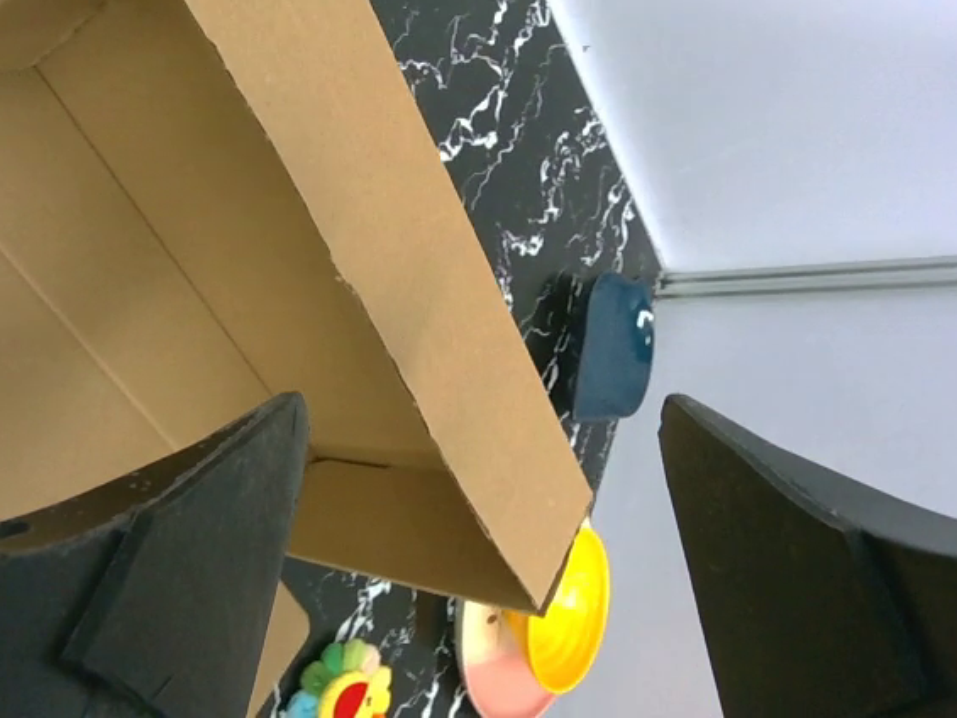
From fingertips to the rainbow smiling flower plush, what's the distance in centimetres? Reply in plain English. My estimate: 32 cm.
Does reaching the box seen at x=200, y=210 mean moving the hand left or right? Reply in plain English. Left, I think.
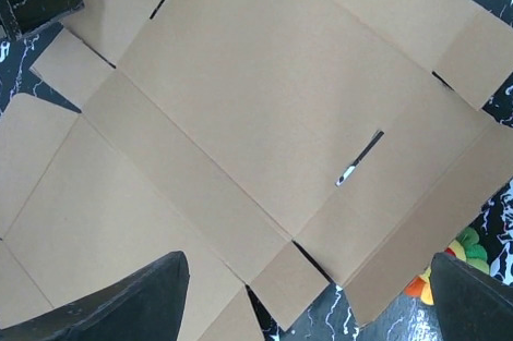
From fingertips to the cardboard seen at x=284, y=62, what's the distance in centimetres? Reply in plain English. My estimate: 28 cm.
